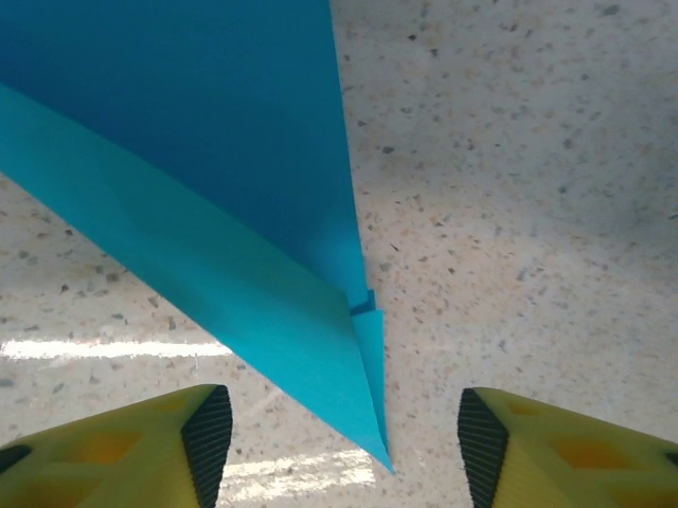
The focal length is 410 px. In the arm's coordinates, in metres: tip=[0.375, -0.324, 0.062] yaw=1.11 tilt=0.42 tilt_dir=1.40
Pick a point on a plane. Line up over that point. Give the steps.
Plane: at (213, 191)
Where the gripper would land: (288, 312)
Gap right in the image ≈ -0.020 m
Gap up in the image ≈ 0.044 m
Image right, in the arm's axes = (cos(yaw), sin(yaw)) = (cos(1.11), sin(1.11)) = (0.445, 0.896)
Image up, in the arm's axes = (-sin(yaw), cos(yaw)) = (-0.896, 0.445)
Move = gap right · image right + gap up · image up = -0.020 · (0.445, 0.896) + 0.044 · (-0.896, 0.445) = (-0.048, 0.002) m
Target = tip + move = (0.375, -0.324) + (-0.048, 0.002) = (0.327, -0.322) m
Length of the move = √((-0.048)² + 0.002²) = 0.048 m
Lined up before moving (within 0.02 m)? 0.048 ≥ 0.02, so no
